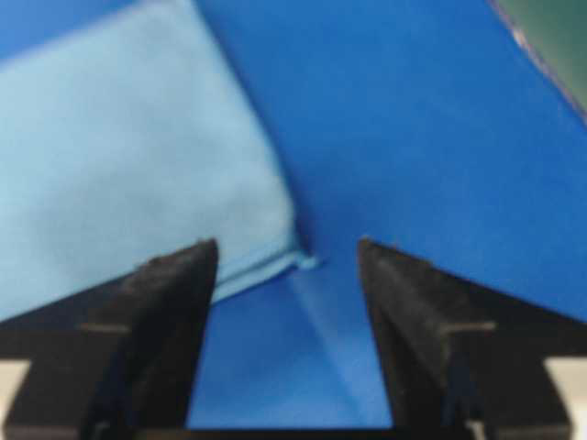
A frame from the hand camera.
What's the camera depth reading for the towel at (x=120, y=165) (cm)? Around 28.5 centimeters.
does the spot at pixel (x=335, y=304) sit further than 60 centimeters away from the lens no
How much distance separates the camera from the spot at pixel (x=49, y=40) (cm)? Around 31.1 centimeters.
depth of the spot at pixel (x=235, y=38)
Give it in cm. I'd estimate 31.2 centimeters.
